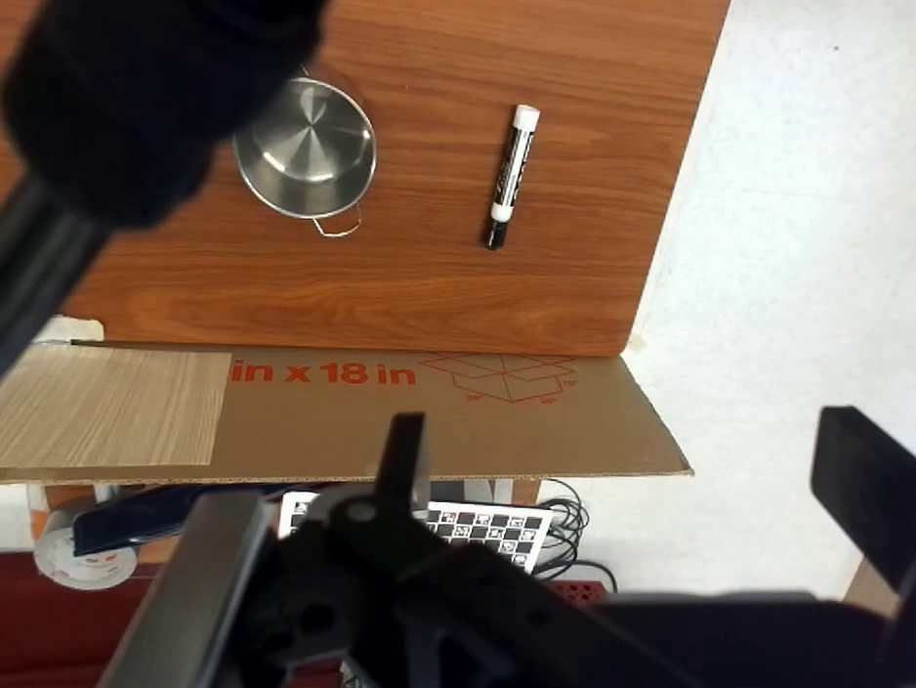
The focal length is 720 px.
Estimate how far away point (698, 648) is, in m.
0.085
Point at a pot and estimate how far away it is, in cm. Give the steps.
Pixel: (285, 194)
Endpoints: (280, 212), (341, 90)
Apparent size = sqrt((341 - 280)**2 + (212 - 90)**2) = 136 px
Real size ~ 10.3 cm
Distance = focal length * real size / apparent size = 720 * 10.3 / 136 = 54.5 cm
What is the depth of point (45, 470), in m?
0.495
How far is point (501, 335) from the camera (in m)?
0.671
